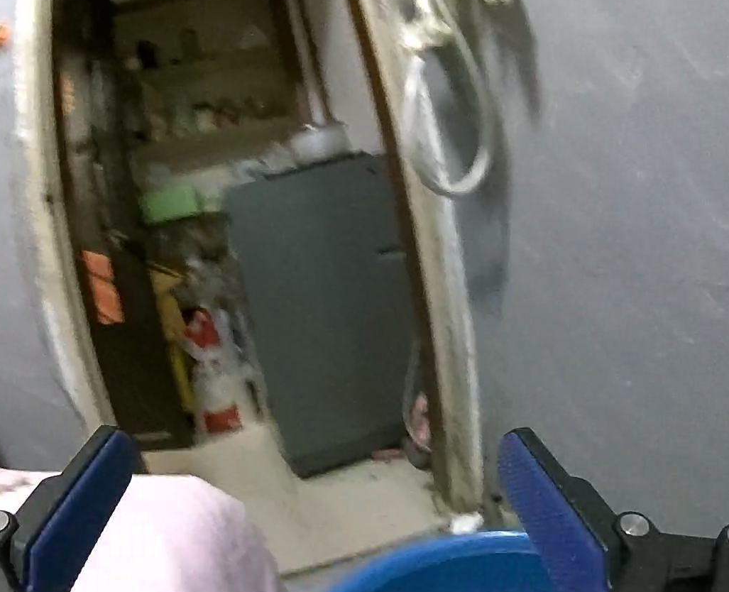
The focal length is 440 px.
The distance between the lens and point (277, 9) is 178.1 cm.
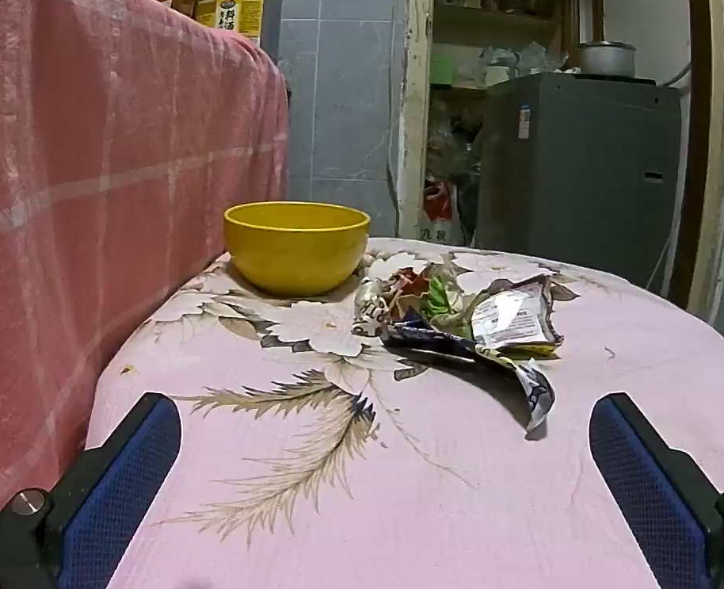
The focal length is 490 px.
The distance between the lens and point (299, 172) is 85.6 cm.
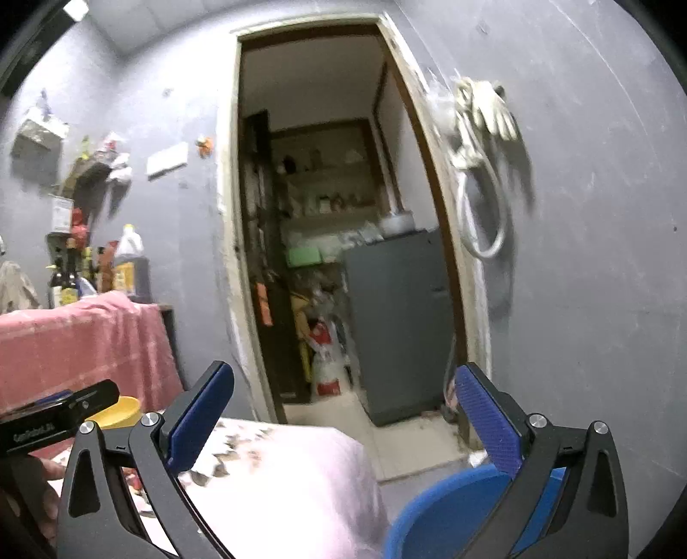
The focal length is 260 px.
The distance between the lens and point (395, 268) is 110.2 cm.
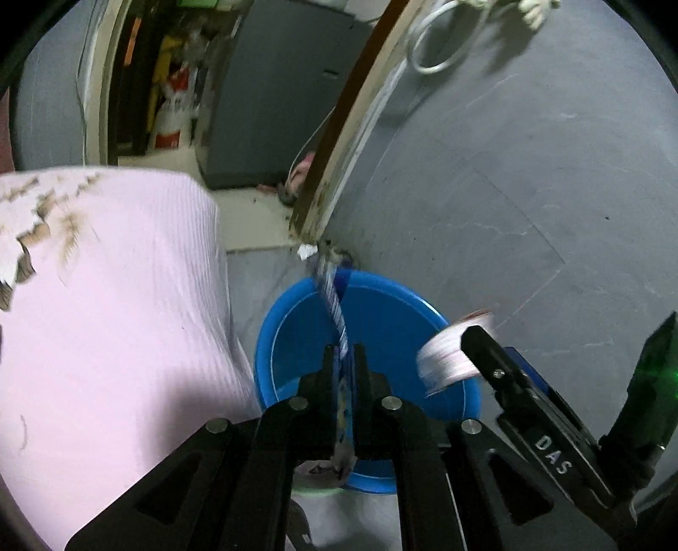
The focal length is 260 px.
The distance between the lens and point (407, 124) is 64.2 cm.
